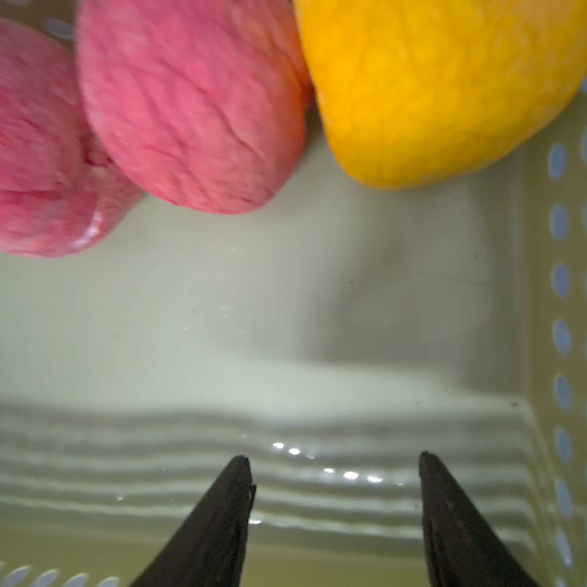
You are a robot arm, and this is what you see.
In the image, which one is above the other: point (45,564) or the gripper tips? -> the gripper tips
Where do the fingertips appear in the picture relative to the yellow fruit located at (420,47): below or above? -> below
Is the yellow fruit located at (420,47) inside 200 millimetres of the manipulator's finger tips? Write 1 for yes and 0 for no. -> 1
